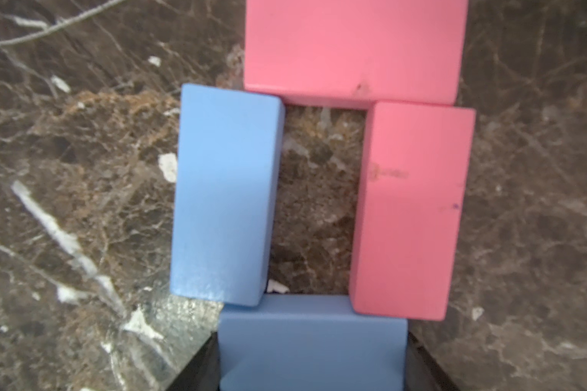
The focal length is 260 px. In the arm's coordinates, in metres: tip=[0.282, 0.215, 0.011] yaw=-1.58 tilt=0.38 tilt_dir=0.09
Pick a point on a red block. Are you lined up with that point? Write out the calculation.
Red block: pixel (418, 137)
Where the gripper would land: (311, 347)
Error right in the image ≈ 0.031 m
Error up in the image ≈ 0.069 m
Image right, in the arm's axes = (cos(yaw), sin(yaw)) = (cos(-1.58), sin(-1.58)) = (-0.009, -1.000)
Image up, in the arm's axes = (-sin(yaw), cos(yaw)) = (1.000, -0.009)
Move = error right × image right + error up × image up = 0.031 × (-0.009, -1.000) + 0.069 × (1.000, -0.009) = (0.069, -0.032) m
Goal = tip + move = (0.282, 0.215) + (0.069, -0.032) = (0.351, 0.183) m
Length of the move = √(0.069² + (-0.032)²) = 0.076 m
Lined up (within 0.02 m)? 0.076 ≥ 0.02, so no
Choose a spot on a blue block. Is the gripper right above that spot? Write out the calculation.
Blue block: pixel (230, 141)
Where the gripper would land: (311, 347)
Error right in the image ≈ -0.024 m
Error up in the image ≈ 0.069 m
Image right, in the arm's axes = (cos(yaw), sin(yaw)) = (cos(-1.58), sin(-1.58)) = (-0.009, -1.000)
Image up, in the arm's axes = (-sin(yaw), cos(yaw)) = (1.000, -0.009)
Move = error right × image right + error up × image up = -0.024 × (-0.009, -1.000) + 0.069 × (1.000, -0.009) = (0.069, 0.023) m
Goal = tip + move = (0.282, 0.215) + (0.069, 0.023) = (0.351, 0.238) m
Length of the move = √(0.069² + 0.023²) = 0.073 m
Lined up (within 0.02 m)? 0.073 ≥ 0.02, so no
